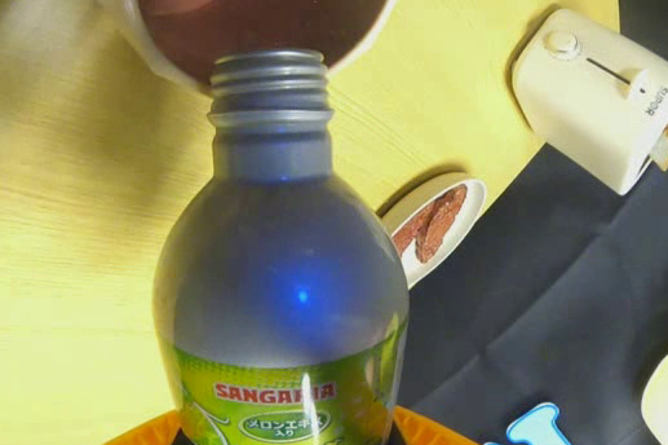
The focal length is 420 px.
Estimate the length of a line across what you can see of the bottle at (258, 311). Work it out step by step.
Real size: about 5.8 cm
Endpoints: (159, 333), (404, 279)
Size in the image = sqrt((404 - 159)^2 + (333 - 279)^2) = 251 px
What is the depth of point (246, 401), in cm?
8.7
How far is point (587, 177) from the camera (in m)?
0.574
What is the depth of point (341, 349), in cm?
8.5
